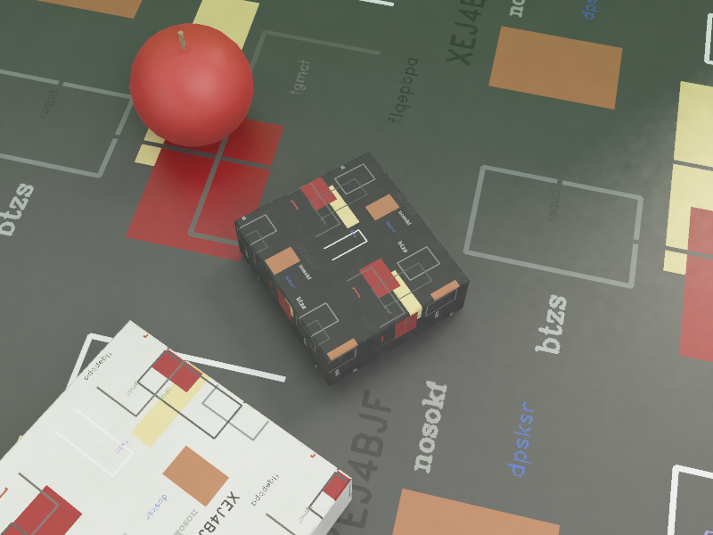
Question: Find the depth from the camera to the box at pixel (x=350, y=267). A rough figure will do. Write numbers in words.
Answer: forty-three centimetres

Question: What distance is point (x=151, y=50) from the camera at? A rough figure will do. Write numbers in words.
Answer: forty-six centimetres

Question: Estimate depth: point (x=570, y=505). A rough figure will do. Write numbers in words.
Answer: forty-one centimetres

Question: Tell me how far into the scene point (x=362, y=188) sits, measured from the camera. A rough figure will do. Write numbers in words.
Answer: forty-five centimetres

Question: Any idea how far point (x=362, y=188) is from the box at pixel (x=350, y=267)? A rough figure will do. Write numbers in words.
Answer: four centimetres

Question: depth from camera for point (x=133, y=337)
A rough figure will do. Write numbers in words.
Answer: forty-one centimetres

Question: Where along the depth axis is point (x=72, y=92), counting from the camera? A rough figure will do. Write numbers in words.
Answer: fifty-one centimetres

